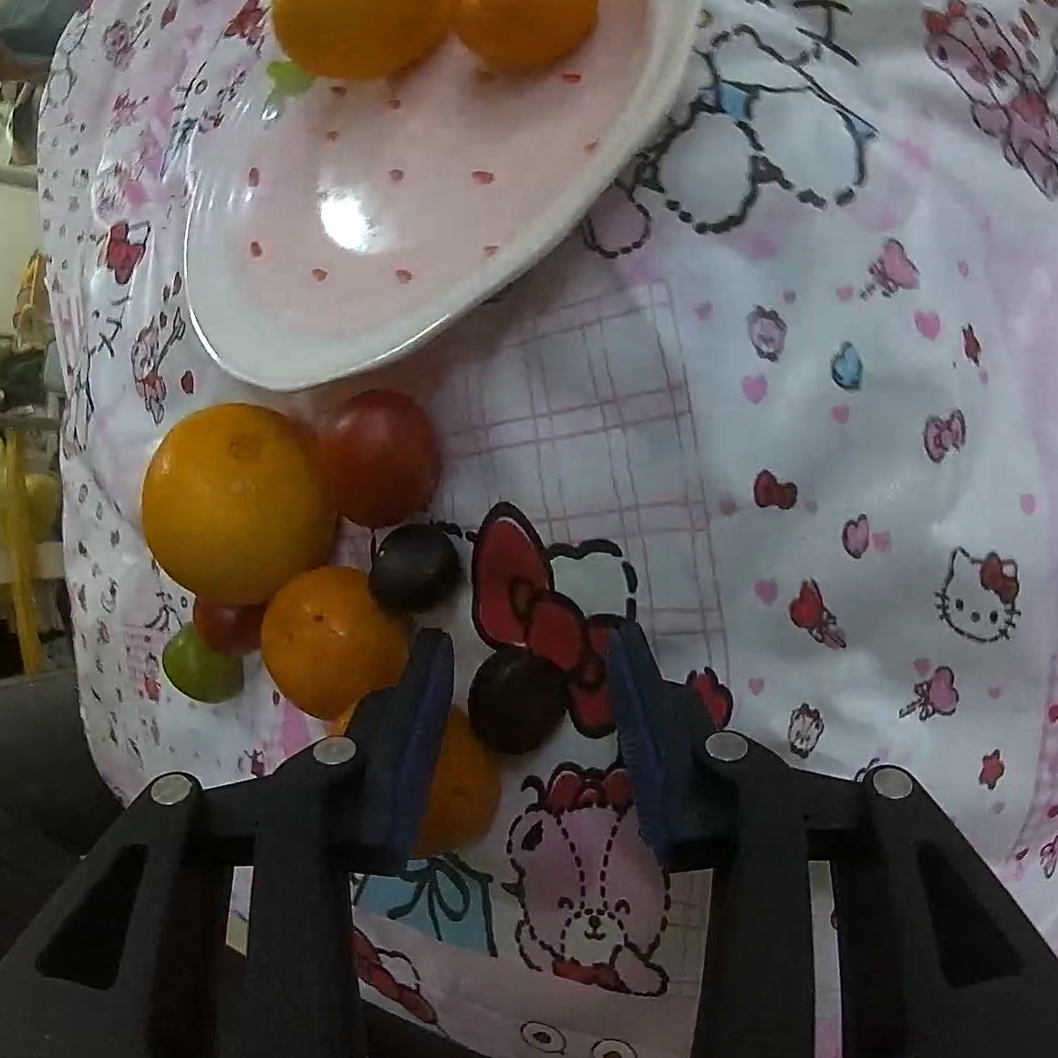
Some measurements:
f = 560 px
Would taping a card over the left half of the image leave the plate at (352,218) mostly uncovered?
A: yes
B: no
B
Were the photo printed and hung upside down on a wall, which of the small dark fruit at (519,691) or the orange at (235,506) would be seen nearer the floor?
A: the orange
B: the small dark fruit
A
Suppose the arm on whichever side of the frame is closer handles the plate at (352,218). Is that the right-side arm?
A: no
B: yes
A
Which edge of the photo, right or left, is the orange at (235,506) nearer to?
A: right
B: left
B
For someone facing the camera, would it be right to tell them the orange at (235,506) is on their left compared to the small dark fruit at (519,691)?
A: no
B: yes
A
